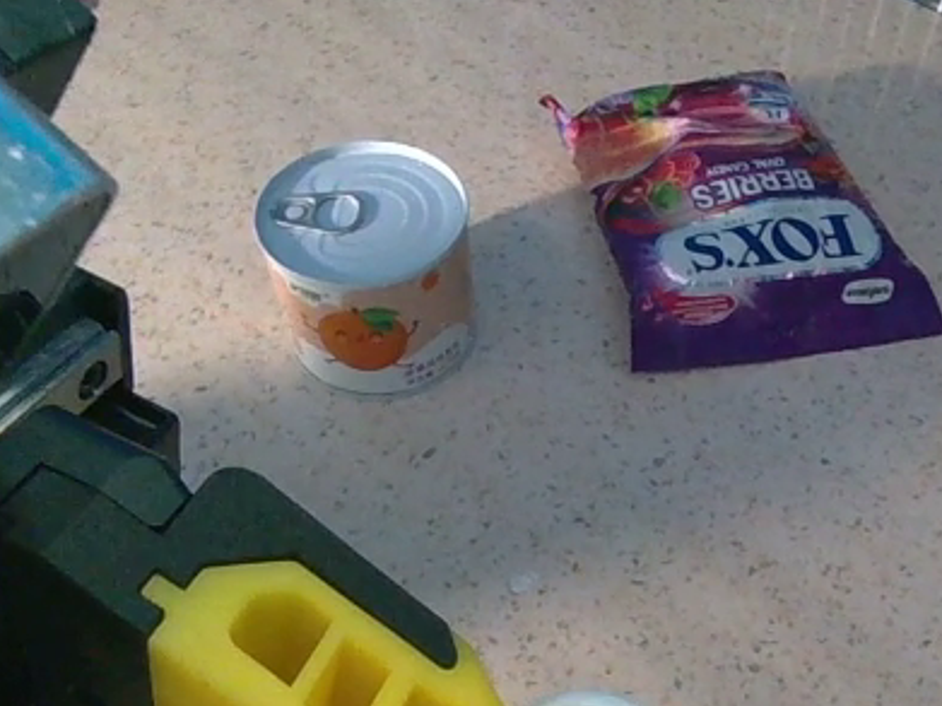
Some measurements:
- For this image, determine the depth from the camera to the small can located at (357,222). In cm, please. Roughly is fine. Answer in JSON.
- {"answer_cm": 33}
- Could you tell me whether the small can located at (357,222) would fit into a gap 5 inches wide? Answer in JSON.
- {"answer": true}
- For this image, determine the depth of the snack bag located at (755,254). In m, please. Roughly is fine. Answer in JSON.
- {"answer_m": 0.37}
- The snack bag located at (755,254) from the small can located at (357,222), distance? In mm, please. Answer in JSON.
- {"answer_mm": 152}
